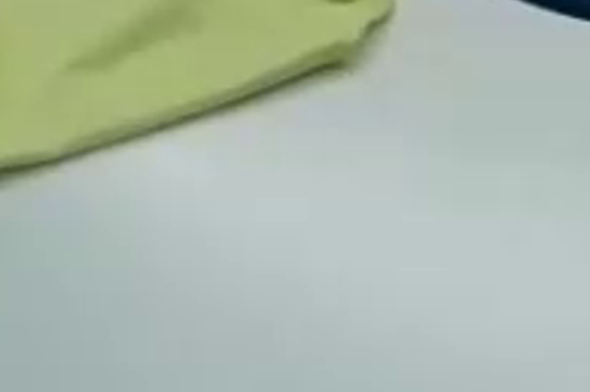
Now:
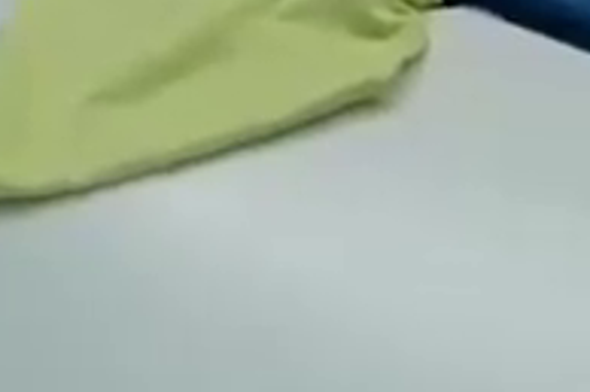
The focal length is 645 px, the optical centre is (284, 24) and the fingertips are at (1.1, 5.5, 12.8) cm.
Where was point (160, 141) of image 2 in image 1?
[133, 109]
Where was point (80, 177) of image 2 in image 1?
[54, 147]
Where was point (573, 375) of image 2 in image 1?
[558, 354]
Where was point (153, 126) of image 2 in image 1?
[126, 94]
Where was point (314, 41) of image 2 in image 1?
[282, 6]
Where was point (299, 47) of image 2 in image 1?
[267, 12]
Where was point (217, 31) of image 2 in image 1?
out of view
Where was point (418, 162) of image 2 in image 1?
[387, 127]
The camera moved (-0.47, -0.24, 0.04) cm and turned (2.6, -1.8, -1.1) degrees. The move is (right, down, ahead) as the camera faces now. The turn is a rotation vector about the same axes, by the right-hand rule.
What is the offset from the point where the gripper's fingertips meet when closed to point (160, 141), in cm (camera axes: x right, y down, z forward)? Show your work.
In image 1: (133, 109)
Lens distortion: small
Without the rotation = (133, 109) rotated by (-2.6, 1.8, 1.1) degrees = (151, 136)
Shift in x = 151 - 160 = -9 px, too small to triangulate
Depth ≈ 26.3 cm
Right of the camera ≈ -5.2 cm
Down from the camera ≈ 4.9 cm
Offset = (right, down, depth) - fingertips = (-5.2, 4.9, 26.3) - (1.1, 5.5, 12.8) = (-6.3, -0.6, 13.5) cm
If I closed now, would that point be between the fingertips? no
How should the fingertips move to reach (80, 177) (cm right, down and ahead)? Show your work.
In image 1: (54, 147)
Lens distortion: too large to triangulate
Depth ≈ 26.3 cm
Right of the camera ≈ -8.8 cm
Down from the camera ≈ 6.6 cm
Offset = (right, down, depth) - fingertips = (-8.8, 6.6, 26.3) - (1.1, 5.5, 12.8) = (-9.9, 1.1, 13.5) cm
If I closed now, would that point be between the fingertips? no
